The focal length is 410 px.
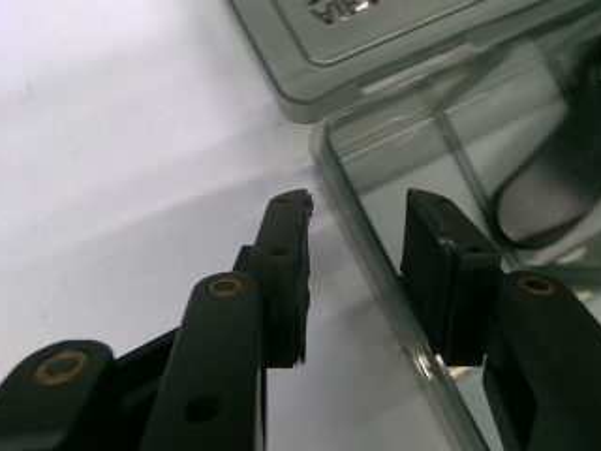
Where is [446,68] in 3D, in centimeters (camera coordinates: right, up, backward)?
(3.8, 4.0, -10.2)

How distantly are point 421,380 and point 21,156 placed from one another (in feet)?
0.456

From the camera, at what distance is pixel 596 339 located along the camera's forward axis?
0.182 ft

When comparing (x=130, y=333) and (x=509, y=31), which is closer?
(x=509, y=31)

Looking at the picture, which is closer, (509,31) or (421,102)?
(509,31)

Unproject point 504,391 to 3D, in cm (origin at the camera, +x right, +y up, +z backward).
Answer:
(3.2, -2.6, -6.2)

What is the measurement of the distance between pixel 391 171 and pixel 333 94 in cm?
3.8

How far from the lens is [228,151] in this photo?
0.129m

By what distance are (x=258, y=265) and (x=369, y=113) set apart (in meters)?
0.076

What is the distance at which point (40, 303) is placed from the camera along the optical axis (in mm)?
122

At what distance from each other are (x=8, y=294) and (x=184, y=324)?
0.086 meters

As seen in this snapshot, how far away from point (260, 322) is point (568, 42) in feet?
0.494

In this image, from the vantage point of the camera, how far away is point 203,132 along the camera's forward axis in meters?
0.129

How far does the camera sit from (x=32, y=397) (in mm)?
55

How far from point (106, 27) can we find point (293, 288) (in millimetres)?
109

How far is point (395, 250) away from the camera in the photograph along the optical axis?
12.9cm

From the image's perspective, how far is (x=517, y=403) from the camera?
60 millimetres

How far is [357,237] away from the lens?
0.128m

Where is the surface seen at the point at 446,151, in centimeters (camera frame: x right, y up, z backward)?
(4.9, 2.5, -13.3)

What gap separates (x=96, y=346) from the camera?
6.4 centimetres
